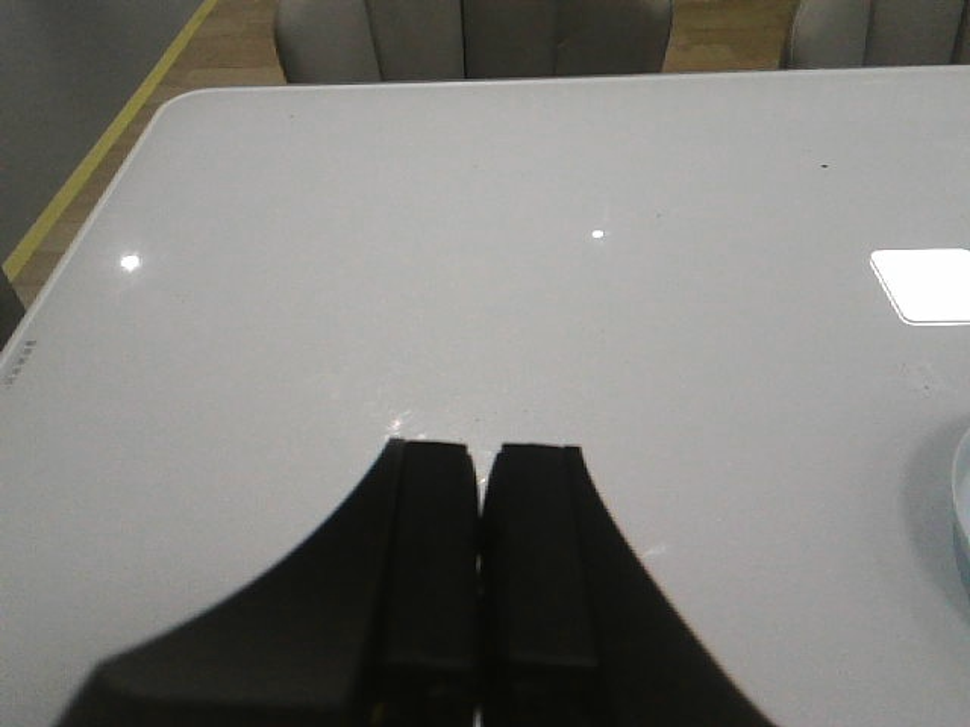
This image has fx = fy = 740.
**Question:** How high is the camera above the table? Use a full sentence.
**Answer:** The lens's height over the table is 358 millimetres.

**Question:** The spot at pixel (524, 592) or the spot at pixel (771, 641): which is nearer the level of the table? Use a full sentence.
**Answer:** Of the spot at pixel (524, 592) and the spot at pixel (771, 641), the spot at pixel (771, 641) is lower.

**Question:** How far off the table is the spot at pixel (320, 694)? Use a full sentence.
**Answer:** Relative to the table, the height of the spot at pixel (320, 694) is 295 millimetres.

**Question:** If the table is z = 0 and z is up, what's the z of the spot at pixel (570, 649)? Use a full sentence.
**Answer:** The spot at pixel (570, 649) is 285 millimetres above the table.

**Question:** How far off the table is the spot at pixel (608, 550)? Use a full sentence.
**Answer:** Measured up from the table, the spot at pixel (608, 550) is at 276 millimetres.

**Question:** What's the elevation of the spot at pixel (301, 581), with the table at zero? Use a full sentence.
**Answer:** Measured up from the table, the spot at pixel (301, 581) is at 286 millimetres.

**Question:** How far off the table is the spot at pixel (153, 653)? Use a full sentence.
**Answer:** The spot at pixel (153, 653) is 295 millimetres above the table.

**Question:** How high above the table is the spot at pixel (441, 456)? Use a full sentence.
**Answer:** Measured up from the table, the spot at pixel (441, 456) is at 268 millimetres.

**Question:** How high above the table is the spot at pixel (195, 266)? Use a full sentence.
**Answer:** Measured up from the table, the spot at pixel (195, 266) is at 0 millimetres.

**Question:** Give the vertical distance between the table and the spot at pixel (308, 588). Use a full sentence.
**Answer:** Relative to the table, the height of the spot at pixel (308, 588) is 286 millimetres.

